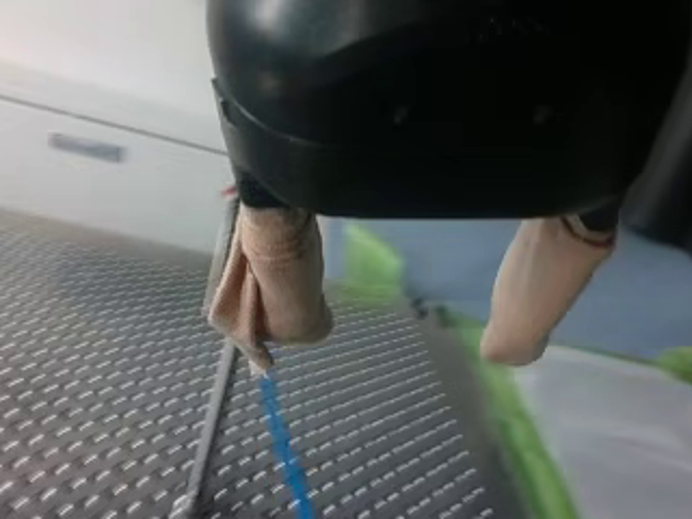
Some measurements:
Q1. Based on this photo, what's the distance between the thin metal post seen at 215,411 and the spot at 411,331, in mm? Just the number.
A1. 344

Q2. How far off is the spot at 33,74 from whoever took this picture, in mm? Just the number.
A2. 1228

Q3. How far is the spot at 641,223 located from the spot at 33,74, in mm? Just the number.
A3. 1115

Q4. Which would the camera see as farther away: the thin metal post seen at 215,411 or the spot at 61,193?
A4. spot at 61,193

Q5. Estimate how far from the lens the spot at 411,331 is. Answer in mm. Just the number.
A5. 637

